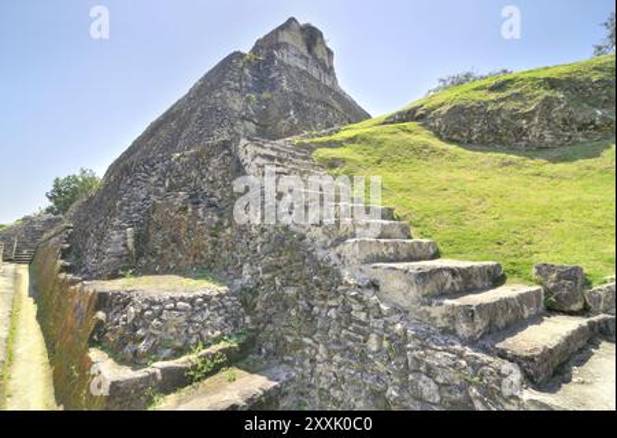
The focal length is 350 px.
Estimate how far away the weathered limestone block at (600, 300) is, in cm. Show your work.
Edges: (613, 281), (613, 314)
Physical size ≈ 30.6 cm
Apparent size = 314 - 281 = 33 px
Distance from the camera = focal length · physical size / apparent size = 350 · 30.6 / 33 = 324.5 cm
